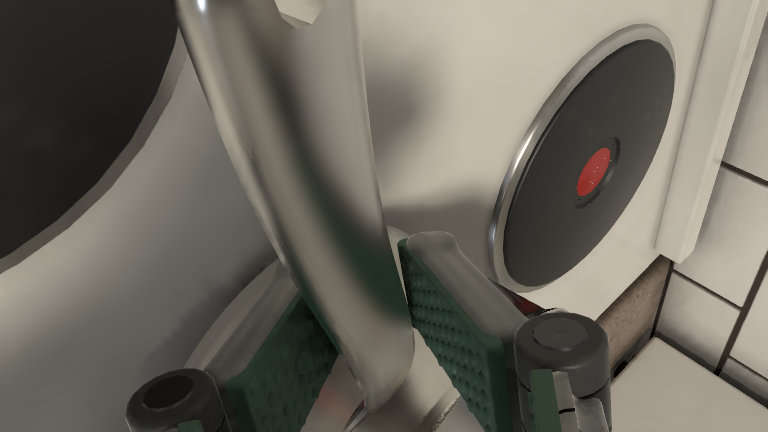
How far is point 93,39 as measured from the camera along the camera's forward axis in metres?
0.17

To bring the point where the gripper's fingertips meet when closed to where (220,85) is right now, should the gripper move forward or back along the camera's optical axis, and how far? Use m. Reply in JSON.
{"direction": "back", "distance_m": 0.079}

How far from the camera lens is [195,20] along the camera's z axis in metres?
0.07

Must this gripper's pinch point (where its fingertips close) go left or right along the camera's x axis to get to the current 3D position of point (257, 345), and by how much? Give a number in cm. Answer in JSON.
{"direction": "left", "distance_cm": 2.2}

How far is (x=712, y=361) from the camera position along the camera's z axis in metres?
0.72

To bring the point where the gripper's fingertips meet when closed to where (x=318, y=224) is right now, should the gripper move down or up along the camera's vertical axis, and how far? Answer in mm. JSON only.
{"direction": "up", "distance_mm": 20}

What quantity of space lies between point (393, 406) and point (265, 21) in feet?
0.52

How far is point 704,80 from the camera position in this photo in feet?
1.60

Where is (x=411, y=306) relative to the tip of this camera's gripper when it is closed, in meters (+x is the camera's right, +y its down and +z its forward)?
(0.009, 0.001, 0.004)

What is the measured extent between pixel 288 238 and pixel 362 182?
1.6 centimetres

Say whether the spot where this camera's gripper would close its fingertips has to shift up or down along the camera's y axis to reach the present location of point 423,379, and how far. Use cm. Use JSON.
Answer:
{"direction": "down", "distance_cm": 3.1}

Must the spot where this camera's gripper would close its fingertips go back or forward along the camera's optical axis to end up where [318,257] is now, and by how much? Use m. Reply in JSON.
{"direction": "back", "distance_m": 0.040}

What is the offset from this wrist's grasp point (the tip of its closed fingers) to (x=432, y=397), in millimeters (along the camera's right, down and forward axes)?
(18, 36, 50)

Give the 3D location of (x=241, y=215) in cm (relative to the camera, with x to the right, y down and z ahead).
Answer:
(-5.4, 0.0, 25.1)

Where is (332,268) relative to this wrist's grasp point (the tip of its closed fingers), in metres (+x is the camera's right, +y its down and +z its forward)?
(-0.007, -0.011, -0.035)

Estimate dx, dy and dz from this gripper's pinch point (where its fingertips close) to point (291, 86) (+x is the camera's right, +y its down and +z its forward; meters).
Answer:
(-0.009, -0.037, -0.074)

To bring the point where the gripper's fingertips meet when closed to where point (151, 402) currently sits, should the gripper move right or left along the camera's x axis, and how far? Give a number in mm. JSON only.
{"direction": "left", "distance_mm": 38}

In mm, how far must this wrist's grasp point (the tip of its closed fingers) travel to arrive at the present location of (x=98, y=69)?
98

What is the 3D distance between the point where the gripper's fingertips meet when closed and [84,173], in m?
0.10
